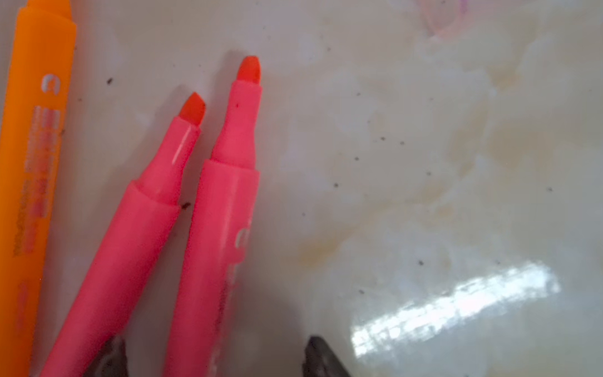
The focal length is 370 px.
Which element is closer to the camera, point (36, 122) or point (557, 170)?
point (36, 122)

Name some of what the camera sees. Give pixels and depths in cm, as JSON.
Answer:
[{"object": "pink pen", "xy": [216, 251], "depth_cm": 9.0}]

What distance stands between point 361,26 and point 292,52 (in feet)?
0.062

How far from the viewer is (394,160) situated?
0.349 feet

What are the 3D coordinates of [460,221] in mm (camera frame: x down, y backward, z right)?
(7, -110, 39)

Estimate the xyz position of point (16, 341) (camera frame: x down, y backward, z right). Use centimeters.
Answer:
(3.8, -8.8, -7.4)

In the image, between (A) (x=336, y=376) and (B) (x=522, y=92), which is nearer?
(A) (x=336, y=376)

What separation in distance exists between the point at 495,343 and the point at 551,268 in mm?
23

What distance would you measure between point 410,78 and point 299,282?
5.8 cm

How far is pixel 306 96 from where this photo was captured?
10.2 cm

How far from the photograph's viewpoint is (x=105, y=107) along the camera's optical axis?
9.4cm

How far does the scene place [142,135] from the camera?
0.096 m

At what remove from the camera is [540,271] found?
0.374 feet

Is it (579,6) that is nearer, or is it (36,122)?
(36,122)

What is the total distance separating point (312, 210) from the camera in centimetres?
10.5

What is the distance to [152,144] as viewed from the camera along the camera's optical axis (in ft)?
0.318

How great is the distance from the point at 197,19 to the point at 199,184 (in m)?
0.043

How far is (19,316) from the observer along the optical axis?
0.287 feet
